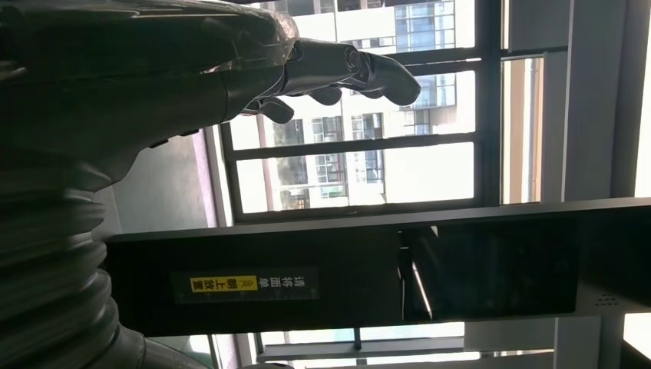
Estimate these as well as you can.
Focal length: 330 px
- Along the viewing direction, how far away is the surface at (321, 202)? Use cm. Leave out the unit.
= 303.9
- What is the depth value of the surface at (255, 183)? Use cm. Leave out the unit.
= 308.8
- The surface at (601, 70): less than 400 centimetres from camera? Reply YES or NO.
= YES
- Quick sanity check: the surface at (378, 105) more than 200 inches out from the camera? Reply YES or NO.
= NO
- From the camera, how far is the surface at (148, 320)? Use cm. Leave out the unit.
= 47.6
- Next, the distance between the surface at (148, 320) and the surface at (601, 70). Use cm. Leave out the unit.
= 294.6
